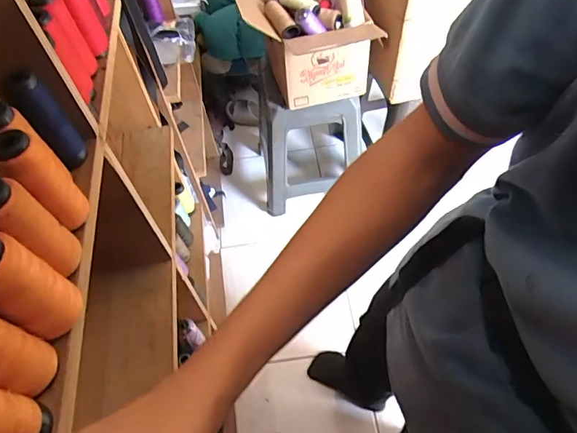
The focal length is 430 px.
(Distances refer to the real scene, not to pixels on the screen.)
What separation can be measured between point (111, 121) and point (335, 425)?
96.7 centimetres

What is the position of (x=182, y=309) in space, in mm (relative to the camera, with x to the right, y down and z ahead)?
(-226, 195, 936)

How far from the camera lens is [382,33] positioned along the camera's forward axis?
37.24 inches

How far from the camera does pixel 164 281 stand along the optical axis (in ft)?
2.495

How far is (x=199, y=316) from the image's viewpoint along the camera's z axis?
0.988 m

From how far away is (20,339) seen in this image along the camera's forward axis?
0.316 m

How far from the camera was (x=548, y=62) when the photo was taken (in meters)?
0.227

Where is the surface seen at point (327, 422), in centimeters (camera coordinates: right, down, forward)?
(10.5, 55.2, 123.0)

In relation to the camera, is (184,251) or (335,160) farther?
(335,160)

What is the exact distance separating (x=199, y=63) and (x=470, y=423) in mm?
1527

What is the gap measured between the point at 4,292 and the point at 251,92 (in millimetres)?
1615

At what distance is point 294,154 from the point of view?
176.2cm

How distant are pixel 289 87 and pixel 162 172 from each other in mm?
427

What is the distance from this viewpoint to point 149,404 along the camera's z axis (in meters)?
0.259

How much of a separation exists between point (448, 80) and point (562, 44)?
0.069m

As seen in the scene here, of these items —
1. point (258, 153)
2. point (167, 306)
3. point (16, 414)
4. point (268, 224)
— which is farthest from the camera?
point (258, 153)

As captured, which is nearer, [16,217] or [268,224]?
[16,217]

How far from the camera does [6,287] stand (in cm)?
29.8

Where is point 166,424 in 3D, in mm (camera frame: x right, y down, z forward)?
(-68, 115, 251)

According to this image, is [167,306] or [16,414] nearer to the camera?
[16,414]

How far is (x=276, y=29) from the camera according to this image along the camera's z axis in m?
0.988

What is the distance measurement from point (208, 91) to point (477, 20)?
5.199 ft

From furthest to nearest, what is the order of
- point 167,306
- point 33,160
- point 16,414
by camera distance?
1. point 167,306
2. point 33,160
3. point 16,414
